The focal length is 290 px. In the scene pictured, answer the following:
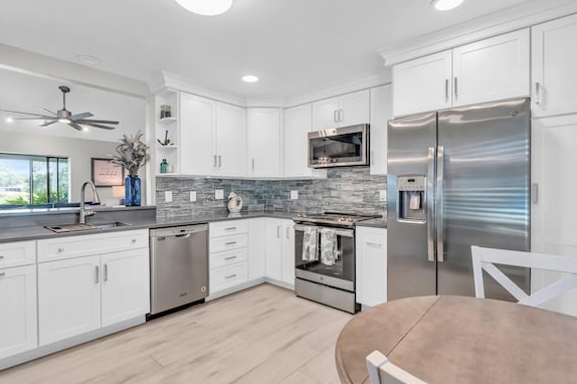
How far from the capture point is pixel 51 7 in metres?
1.93

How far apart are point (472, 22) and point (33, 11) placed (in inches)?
118

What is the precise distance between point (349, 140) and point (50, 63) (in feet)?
9.53

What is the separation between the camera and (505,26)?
1987mm

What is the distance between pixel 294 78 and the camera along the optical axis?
319 centimetres

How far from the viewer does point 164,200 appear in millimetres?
3377

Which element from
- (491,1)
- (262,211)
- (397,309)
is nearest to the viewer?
(397,309)

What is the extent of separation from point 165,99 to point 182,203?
1.21 m

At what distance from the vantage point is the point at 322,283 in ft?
10.2

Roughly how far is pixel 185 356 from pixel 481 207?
234cm

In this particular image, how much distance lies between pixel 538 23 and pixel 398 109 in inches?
38.4

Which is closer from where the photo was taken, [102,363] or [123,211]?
[102,363]

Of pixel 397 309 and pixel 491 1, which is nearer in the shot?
pixel 397 309

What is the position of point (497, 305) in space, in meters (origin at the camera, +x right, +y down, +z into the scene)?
(0.84, 0.45, 1.18)

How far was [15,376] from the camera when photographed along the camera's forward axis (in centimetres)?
193

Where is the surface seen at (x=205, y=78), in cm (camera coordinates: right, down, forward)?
(-89, -121, 316)

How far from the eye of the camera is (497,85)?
203 cm

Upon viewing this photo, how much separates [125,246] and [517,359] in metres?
2.69

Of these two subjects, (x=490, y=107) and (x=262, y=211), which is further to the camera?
(x=262, y=211)

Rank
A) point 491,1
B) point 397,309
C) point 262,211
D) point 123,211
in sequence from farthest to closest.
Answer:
point 262,211
point 123,211
point 491,1
point 397,309

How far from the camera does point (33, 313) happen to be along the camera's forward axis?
6.78 ft

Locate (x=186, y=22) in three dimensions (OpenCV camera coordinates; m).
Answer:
(-0.72, -1.19, 2.08)

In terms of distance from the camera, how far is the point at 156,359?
6.91 ft
